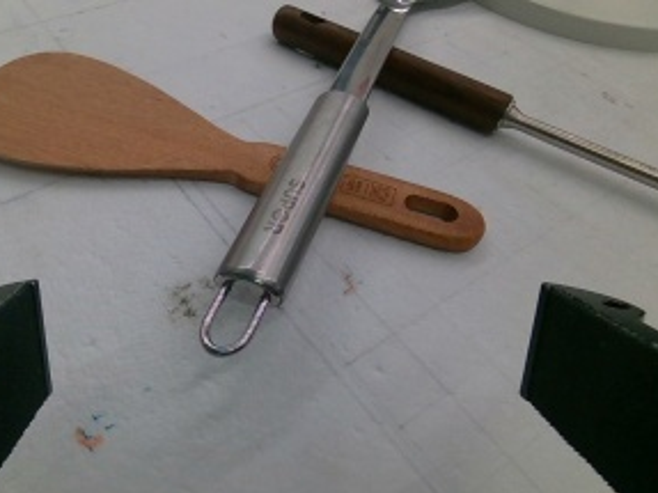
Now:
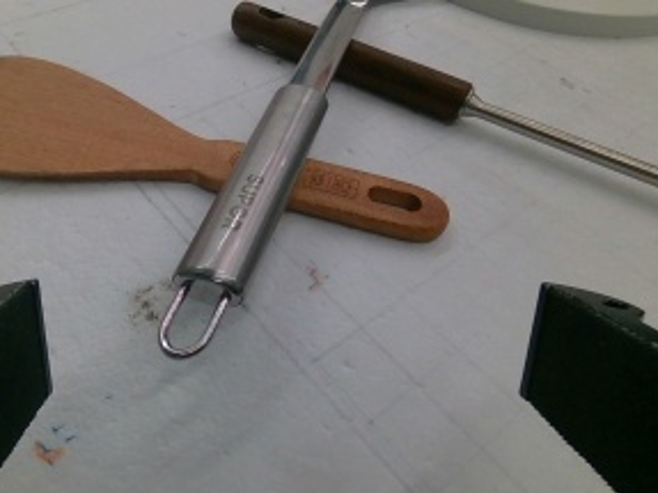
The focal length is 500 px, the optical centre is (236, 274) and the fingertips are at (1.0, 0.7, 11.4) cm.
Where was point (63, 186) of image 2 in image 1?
[105, 182]
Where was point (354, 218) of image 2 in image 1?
[390, 226]
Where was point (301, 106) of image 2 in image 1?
[342, 113]
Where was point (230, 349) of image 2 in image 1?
[265, 349]
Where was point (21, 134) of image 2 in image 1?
[66, 129]
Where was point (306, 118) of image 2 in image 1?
[346, 124]
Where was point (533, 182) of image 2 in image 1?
[570, 196]
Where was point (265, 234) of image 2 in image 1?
[305, 238]
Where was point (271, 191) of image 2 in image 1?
[312, 196]
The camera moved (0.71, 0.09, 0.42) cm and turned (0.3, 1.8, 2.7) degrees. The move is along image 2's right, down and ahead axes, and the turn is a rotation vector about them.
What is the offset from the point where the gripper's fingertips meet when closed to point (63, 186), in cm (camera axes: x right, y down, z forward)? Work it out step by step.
Same point in image 1: (105, 182)
Lens distortion: small
Without the rotation = (105, 182) rotated by (-0.3, -1.8, -2.7) degrees = (84, 191)
Disparity in x = 84 - 63 = 21 px
Pixels from centre = 84 - 236 = -152 px
Depth = (focal length · move right - pixels from centre · move ahead) / disparity = (500 · 0.71 - (-152) · 0.42) / 21 = (355 - (-63.84)) / 21 = 418.84 / 21 = 19.9 cm
Right of the camera = (x - centre x) · depth / focal length = (63 - 236) · 19.9 / 500 = -6.9 cm
Down from the camera = (y - centre y) · depth / focal length = (186 - 274) · 19.9 / 500 = -3.5 cm
From the fingertips = (right, down, depth) - fingertips = (-6.9, -3.5, 19.9) - (1.0, 0.7, 11.4) = (-7.9, -4.2, 8.5) cm
If I closed now, would that point be between the fingertips? no
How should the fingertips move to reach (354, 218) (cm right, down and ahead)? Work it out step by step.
Same point in image 1: (390, 226)
Lens distortion: small
Without the rotation = (390, 226) rotated by (-0.3, -1.8, -2.7) degrees = (371, 222)
Disparity in x = 371 - 354 = 17 px
Pixels from centre = 371 - 236 = 135 px
Depth = (focal length · move right - pixels from centre · move ahead) / disparity = (500 · 0.71 - 135 · 0.42) / 17 = (355 - 56.7) / 17 = 298.3 / 17 = 17.5 cm
Right of the camera = (x - centre x) · depth / focal length = (354 - 236) · 17.5 / 500 = 4.1 cm
Down from the camera = (y - centre y) · depth / focal length = (218 - 274) · 17.5 / 500 = -2.0 cm
From the fingertips = (right, down, depth) - fingertips = (4.1, -2.0, 17.5) - (1.0, 0.7, 11.4) = (3.1, -2.7, 6.1) cm
If I closed now, would that point be between the fingertips? no
